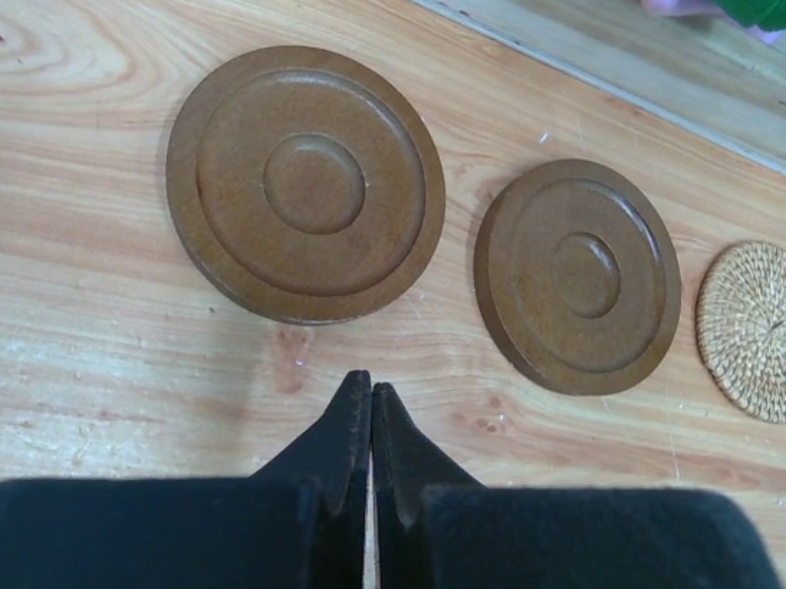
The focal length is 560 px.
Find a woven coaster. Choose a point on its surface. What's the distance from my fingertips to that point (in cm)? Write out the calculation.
Where the fingertips would meet: at (370, 392), depth ≈ 14.9 cm
Woven coaster: at (762, 302), depth ≈ 30.0 cm
Forward = object depth - fingertip depth = 30.0 - 14.9 = 15.1 cm
Right of the fingertips ≈ 21.1 cm
Down from the fingertips ≈ -2.9 cm
Straight-line distance = √(forward² + right² + down²) = √(15.1² + 21.1² + (-2.9)²) = 26.1 cm
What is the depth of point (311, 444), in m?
0.097
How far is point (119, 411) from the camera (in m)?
0.192
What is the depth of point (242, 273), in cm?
20.2
